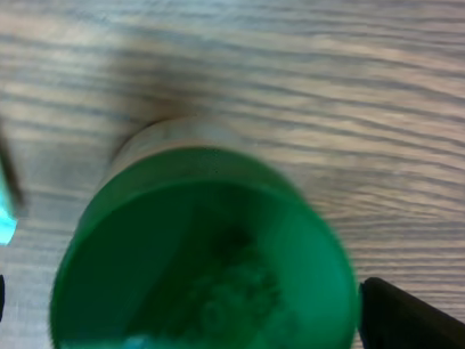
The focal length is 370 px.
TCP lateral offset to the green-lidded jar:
Right 0.2 inches.
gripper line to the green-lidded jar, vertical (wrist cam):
Up 0.8 inches.
